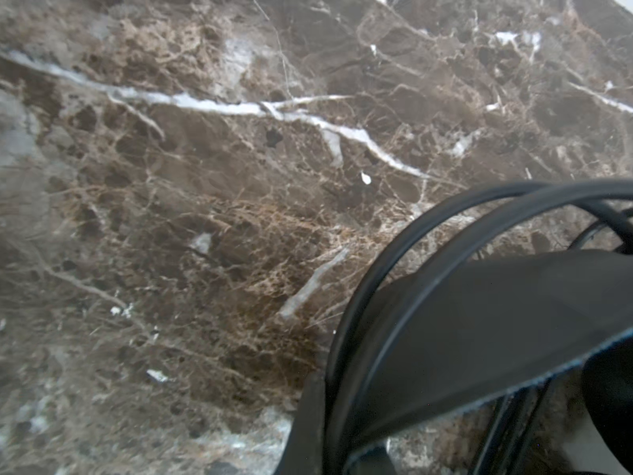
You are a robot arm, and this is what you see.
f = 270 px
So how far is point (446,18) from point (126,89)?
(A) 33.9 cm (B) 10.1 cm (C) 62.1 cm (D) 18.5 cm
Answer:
(D)
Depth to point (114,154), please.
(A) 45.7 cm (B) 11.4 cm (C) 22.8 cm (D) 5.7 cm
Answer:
(B)
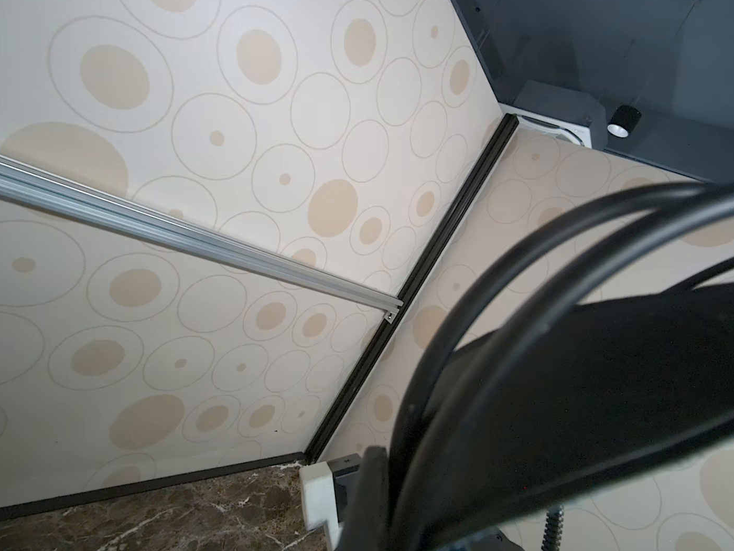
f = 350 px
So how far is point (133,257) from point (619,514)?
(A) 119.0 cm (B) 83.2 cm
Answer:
(B)
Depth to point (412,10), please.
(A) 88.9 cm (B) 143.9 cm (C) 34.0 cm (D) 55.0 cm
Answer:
(D)
